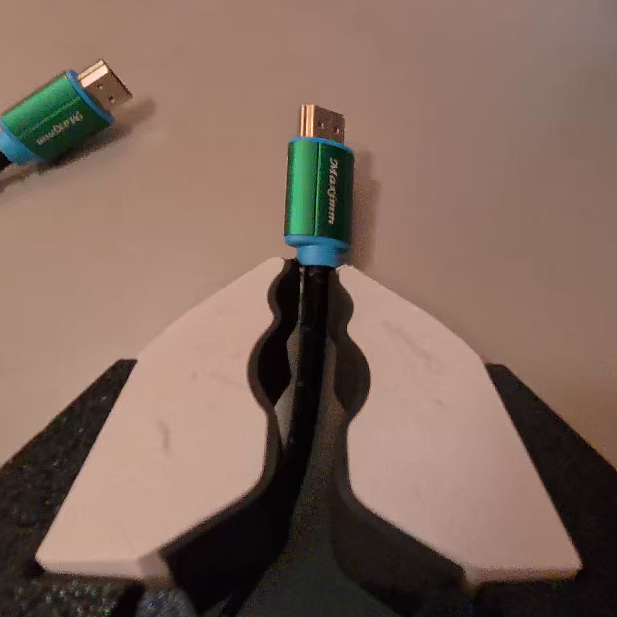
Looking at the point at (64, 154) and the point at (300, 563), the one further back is the point at (64, 154).
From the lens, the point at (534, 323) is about 148mm away.
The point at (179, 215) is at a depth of 168mm.
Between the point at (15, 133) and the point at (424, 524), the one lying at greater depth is the point at (15, 133).
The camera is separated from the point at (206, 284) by 162mm.
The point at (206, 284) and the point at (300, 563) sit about 83mm from each other.
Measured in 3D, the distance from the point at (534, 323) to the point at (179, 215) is 109mm.
